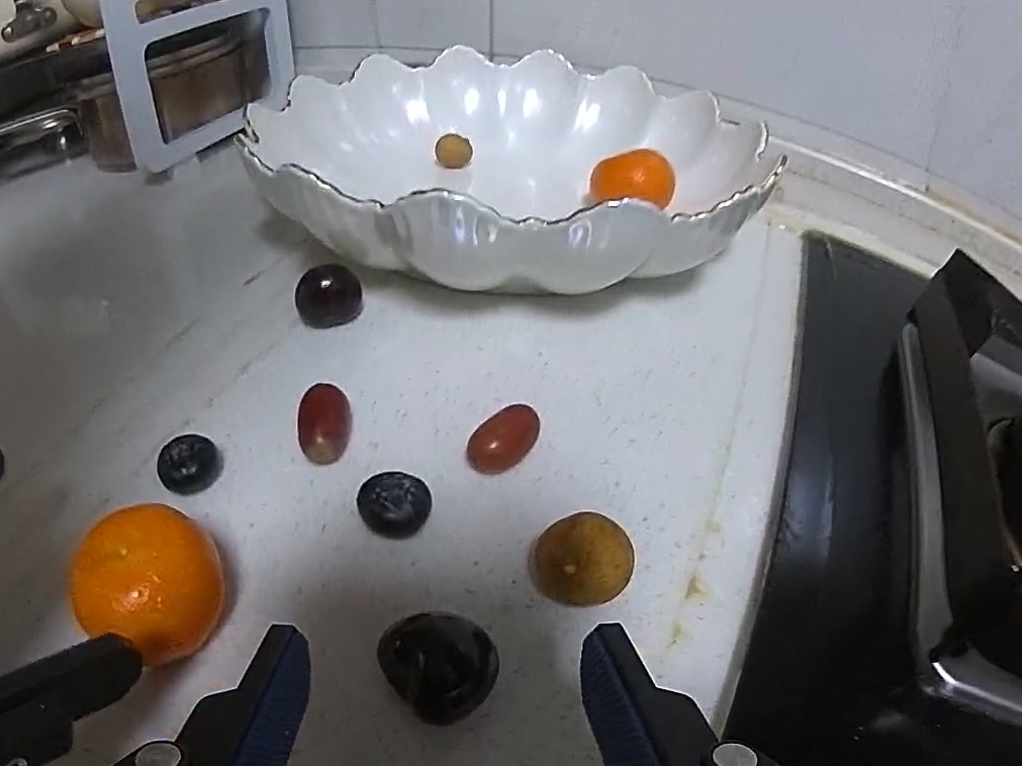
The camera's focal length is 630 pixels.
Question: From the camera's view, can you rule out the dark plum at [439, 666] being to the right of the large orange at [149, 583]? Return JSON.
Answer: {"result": "no"}

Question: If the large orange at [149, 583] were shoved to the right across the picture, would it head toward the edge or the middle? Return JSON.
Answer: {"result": "the middle"}

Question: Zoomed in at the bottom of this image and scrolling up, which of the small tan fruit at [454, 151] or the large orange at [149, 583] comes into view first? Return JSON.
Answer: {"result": "the large orange"}

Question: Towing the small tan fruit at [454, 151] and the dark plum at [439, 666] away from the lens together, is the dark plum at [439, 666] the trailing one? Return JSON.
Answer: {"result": "yes"}

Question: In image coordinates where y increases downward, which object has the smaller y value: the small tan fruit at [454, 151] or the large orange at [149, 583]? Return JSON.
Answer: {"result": "the small tan fruit"}

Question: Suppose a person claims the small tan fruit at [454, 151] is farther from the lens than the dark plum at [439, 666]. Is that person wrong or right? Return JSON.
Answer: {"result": "right"}

